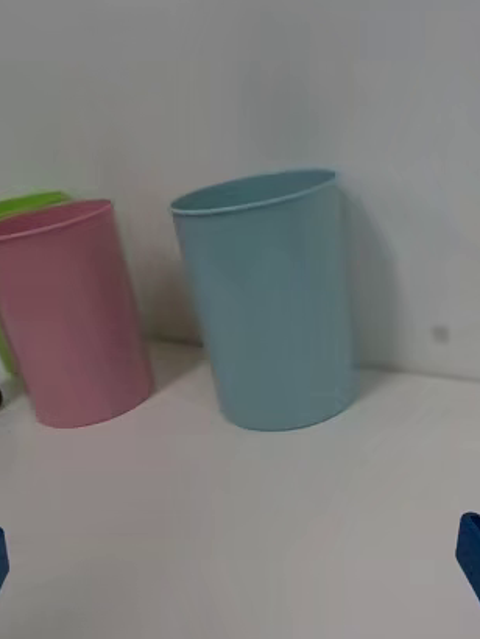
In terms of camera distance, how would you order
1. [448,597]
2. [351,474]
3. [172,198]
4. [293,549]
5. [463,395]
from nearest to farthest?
[448,597] < [293,549] < [351,474] < [463,395] < [172,198]

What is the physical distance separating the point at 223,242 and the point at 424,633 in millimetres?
303

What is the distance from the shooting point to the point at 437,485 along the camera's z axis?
44.7 centimetres

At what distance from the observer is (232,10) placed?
575 mm

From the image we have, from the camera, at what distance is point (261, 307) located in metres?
0.504

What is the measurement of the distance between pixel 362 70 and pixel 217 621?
0.444m

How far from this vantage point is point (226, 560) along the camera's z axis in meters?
0.412

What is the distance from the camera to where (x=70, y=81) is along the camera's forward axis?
2.415 feet

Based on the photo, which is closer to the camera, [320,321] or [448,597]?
[448,597]

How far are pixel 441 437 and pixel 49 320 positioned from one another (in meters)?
0.375

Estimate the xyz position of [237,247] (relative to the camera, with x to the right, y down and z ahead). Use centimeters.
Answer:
(-0.2, -5.5, 48.2)

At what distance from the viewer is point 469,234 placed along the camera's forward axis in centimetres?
53.0

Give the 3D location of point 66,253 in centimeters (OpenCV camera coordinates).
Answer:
(-16.2, -6.1, 57.4)

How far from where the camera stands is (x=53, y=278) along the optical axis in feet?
1.894

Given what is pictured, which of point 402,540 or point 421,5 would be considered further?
point 421,5

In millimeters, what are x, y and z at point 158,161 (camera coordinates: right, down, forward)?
(-93, -178, 705)

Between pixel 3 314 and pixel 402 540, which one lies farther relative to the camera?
pixel 3 314

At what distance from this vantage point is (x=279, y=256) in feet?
1.590

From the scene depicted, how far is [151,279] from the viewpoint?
0.811 m

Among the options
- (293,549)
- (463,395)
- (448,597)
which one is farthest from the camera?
(463,395)

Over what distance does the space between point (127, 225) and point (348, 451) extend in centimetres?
42.7

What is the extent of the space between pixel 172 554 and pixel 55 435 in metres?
0.256

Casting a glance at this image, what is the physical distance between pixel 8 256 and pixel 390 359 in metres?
0.384
